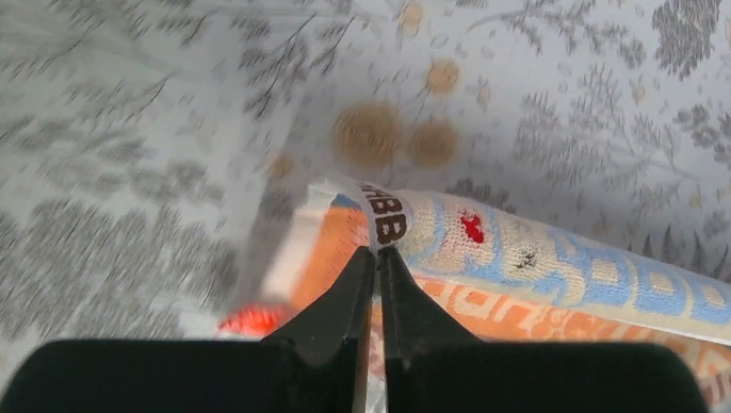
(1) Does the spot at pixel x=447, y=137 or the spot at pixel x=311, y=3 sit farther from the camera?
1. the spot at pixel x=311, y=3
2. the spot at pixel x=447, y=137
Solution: 2.
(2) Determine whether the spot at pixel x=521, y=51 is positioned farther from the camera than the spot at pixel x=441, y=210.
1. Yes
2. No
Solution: 1.
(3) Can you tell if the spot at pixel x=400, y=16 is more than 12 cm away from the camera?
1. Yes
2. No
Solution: 1.
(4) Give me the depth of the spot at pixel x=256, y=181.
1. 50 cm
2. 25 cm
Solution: 2.
